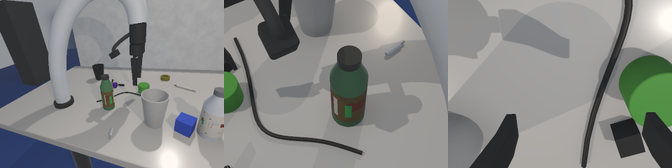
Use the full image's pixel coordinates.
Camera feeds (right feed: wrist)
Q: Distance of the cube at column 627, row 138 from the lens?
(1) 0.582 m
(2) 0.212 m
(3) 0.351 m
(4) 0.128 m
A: 2
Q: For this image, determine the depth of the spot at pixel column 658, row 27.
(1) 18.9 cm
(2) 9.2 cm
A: 1
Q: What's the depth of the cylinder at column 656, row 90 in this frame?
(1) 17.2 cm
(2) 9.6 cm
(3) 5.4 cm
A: 1
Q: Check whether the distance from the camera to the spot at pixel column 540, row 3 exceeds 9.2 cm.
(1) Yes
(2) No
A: 1
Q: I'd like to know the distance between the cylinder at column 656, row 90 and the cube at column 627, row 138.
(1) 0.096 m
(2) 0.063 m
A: 2
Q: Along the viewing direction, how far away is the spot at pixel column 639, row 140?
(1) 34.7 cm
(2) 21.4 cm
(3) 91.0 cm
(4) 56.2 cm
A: 2
